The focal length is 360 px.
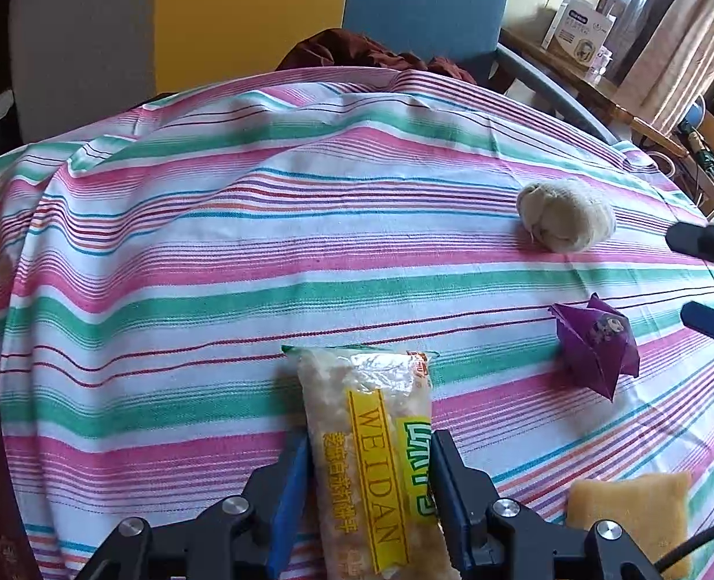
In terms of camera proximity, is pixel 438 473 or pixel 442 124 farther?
pixel 442 124

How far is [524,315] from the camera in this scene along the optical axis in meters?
0.18

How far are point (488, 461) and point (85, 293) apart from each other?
207 millimetres

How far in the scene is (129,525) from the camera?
57 millimetres

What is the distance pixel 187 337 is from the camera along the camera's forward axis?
0.14m

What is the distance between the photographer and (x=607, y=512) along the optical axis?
0.10 m

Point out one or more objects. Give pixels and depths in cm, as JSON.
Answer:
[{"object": "yellow label", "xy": [371, 462], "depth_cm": 9.9}, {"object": "cream pouch", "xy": [565, 216], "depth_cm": 19.2}, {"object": "yellow wrapped cake", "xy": [632, 514], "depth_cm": 9.1}, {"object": "purple packet", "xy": [594, 346], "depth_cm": 14.2}, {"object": "striped tablecloth", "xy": [197, 265], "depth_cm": 15.5}]

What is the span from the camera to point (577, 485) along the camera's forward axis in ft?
0.39

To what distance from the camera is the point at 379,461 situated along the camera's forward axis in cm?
9.9

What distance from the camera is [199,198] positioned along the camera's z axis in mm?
181

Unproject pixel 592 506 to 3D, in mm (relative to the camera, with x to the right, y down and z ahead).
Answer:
(98, 85, 102)

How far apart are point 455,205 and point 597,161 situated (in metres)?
0.28

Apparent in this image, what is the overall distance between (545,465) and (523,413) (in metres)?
0.03

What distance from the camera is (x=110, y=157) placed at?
193 mm

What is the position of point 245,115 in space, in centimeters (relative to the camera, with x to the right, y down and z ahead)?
(-7.6, -12.3, 21.8)

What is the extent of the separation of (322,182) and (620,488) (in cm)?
21.9

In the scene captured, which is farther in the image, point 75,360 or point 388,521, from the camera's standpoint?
point 75,360

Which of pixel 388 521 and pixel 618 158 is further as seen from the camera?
pixel 618 158
